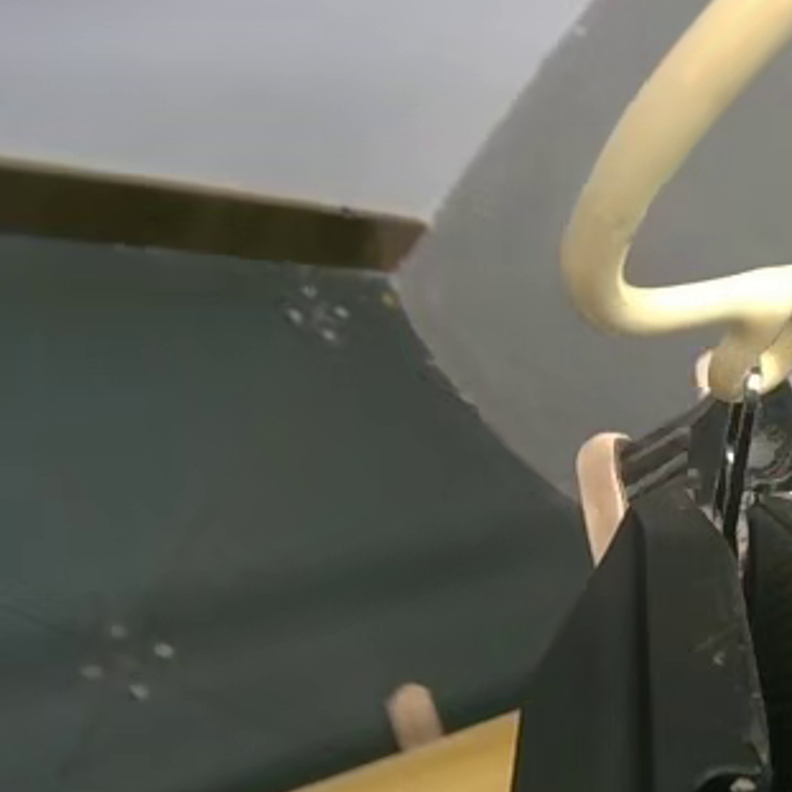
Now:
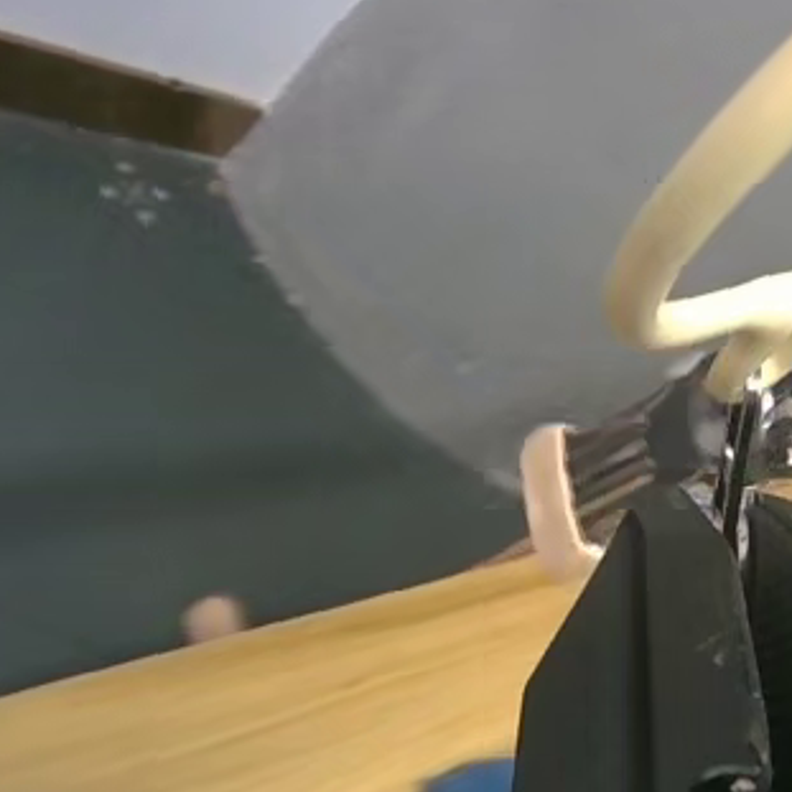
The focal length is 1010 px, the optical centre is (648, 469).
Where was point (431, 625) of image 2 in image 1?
hidden
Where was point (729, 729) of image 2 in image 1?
on the gripper
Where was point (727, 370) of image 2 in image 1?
moved
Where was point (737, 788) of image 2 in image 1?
on the gripper
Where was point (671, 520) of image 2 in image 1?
on the gripper
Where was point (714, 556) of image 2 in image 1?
on the gripper
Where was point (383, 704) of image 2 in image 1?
out of view
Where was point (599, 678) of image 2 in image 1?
on the gripper
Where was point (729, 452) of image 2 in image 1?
on the gripper
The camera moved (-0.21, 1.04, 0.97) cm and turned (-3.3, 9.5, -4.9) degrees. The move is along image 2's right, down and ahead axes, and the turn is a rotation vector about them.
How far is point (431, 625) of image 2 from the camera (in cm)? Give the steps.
Match in image 1: hidden, so can't triangulate
Depth by eye ≈ 30.9 cm
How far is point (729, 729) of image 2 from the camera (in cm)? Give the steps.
Match in image 1: it moves with the camera, so can't triangulate
Depth by eye ≈ 6.5 cm
